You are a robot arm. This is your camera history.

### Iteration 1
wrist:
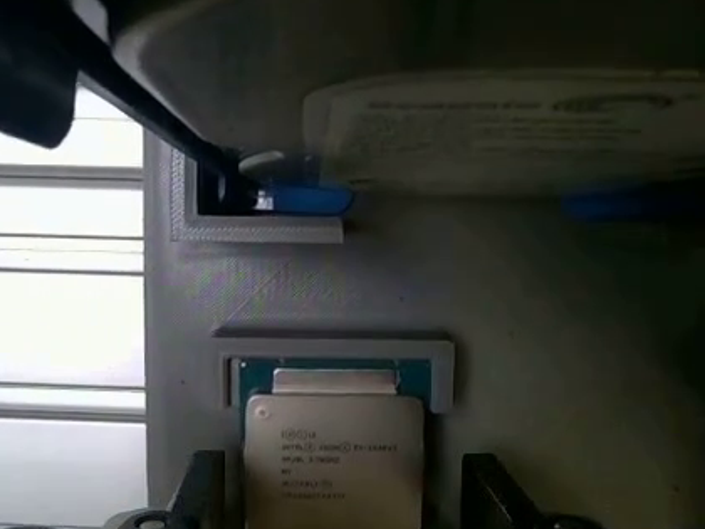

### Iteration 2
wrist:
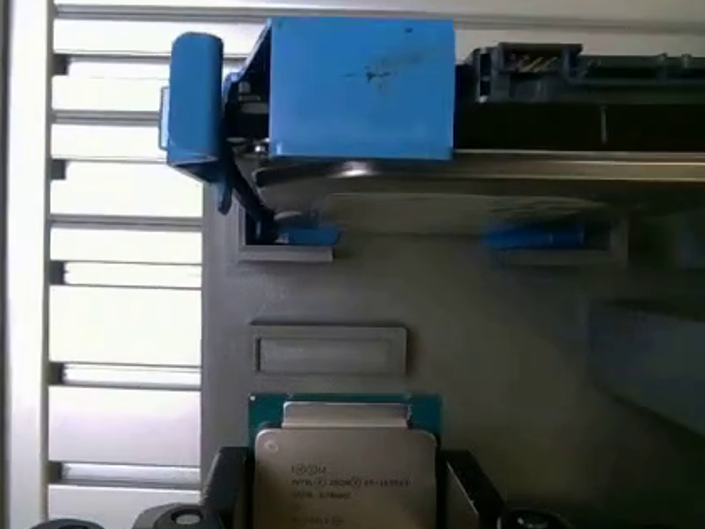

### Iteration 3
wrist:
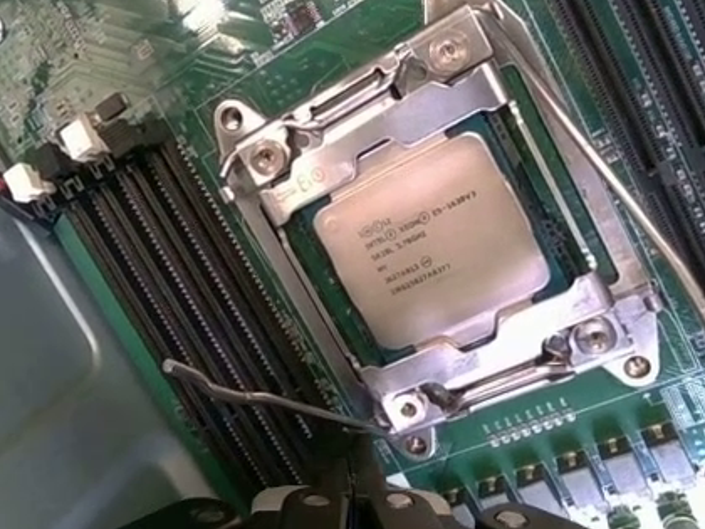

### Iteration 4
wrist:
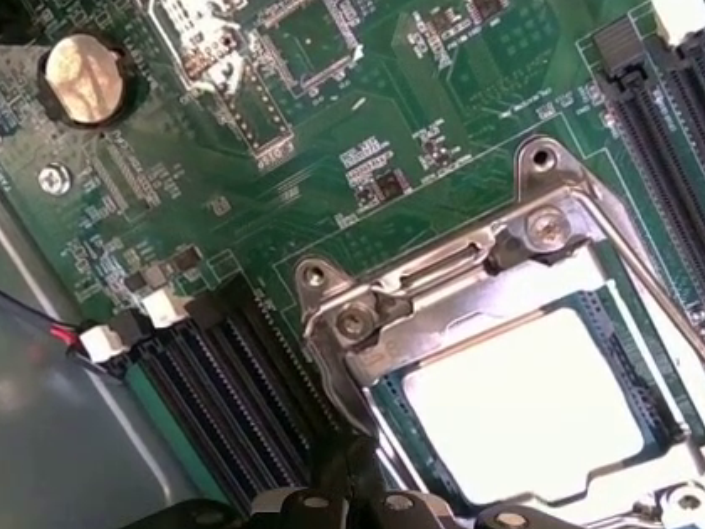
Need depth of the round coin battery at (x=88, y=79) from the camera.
Roughly 14.8cm from the viewpoint.

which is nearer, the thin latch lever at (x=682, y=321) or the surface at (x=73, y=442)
Pretty sure it's the thin latch lever at (x=682, y=321).

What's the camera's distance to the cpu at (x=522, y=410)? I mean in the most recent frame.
Roughly 15.1cm from the viewpoint.

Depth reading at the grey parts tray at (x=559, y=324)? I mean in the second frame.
Somewhere near 24.7cm.

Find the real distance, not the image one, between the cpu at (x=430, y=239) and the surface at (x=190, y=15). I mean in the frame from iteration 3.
About 7.7cm.

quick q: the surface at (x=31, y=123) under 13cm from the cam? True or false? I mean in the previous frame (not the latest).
False.

